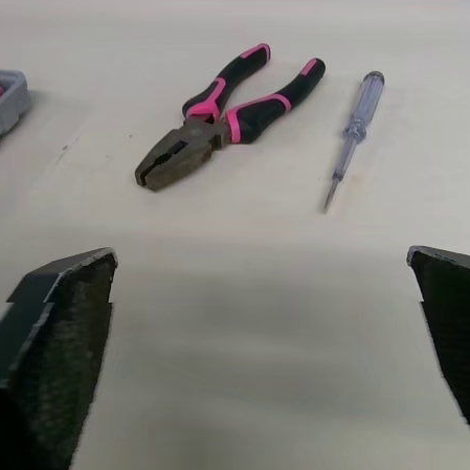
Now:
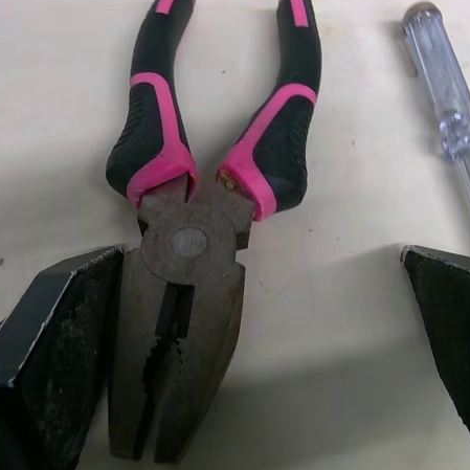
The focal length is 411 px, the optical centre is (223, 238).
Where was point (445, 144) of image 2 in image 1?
[345, 131]
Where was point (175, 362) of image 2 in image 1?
[180, 164]
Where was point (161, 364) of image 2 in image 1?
[176, 166]
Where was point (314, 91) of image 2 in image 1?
[287, 97]
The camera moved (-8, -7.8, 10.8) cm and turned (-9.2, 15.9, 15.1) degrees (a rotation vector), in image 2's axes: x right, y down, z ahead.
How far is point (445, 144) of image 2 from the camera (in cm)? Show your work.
Same point in image 1: (345, 131)
Lens distortion: small
With the camera's turn undone = (345, 131) rotated by (9.2, -15.9, -15.1) degrees = (191, 48)
Disparity in x = 191 − 445 = -254 px
Pixels from centre = 191 − 223 = -32 px
Depth = (focal length × move right − pixels from centre × move ahead) ÷ disparity = (411 × (-8) − (-32) × 10.8) ÷ (-254) = (-3288 − (-345.6)) ÷ (-254) = -2942.4 ÷ (-254) = 11.6 cm
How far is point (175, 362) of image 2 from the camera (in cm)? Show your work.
Same point in image 1: (180, 164)
Lens distortion: small
With the camera's turn undone = (180, 164) rotated by (9.2, -15.9, -15.1) degrees = (24, 117)
Disparity in y = 117 − 362 = -245 px
Pixels from centre = 117 − 238 = -121 px
Depth = (focal length × move down − pixels from centre × move ahead) ÷ disparity = (411 × (-7.8) − (-121) × 10.8) ÷ (-245) = (-3205.8 − (-1306.8)) ÷ (-245) = -1899 ÷ (-245) = 7.8 cm
